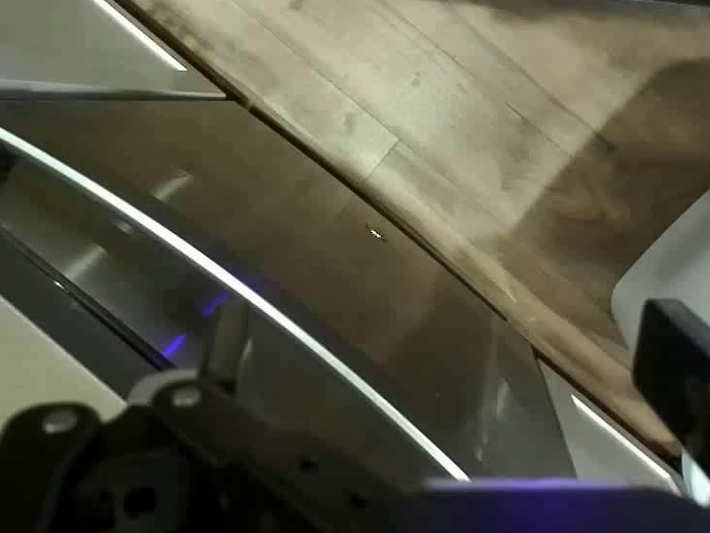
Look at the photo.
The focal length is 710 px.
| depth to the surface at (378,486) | 8.8 centimeters |
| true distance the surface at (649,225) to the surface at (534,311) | 23.5 centimeters |
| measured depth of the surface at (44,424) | 10.3 centimeters |
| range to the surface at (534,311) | 127.1 centimeters |
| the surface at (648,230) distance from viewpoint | 122.5 centimeters |
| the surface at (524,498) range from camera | 9.7 centimeters |
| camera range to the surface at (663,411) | 15.5 centimeters |
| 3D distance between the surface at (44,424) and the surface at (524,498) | 6.9 centimeters |
